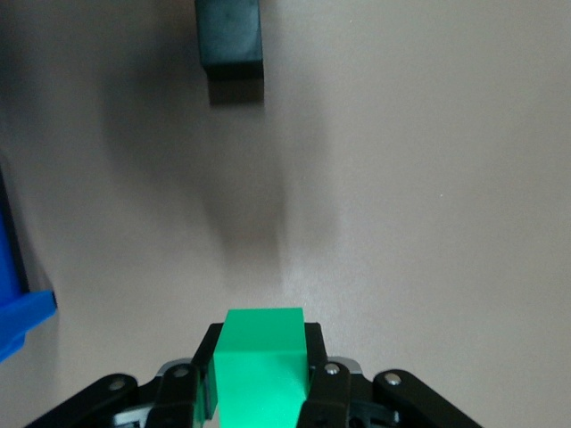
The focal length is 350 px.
The distance of the green cube at (260, 367) from the point at (380, 267) is about 0.142 m.
The green cube at (260, 367) lies at roughly 0.123 m from the camera.
Between the point at (339, 382) and the point at (380, 267), the one that comes first in depth is the point at (339, 382).
As for the point at (500, 260) and the point at (279, 373), the farther away is the point at (500, 260).
Measured from the camera, the point at (4, 299) is 0.214 m away.
In this image, the depth of the point at (117, 132) is roughly 0.225 m.
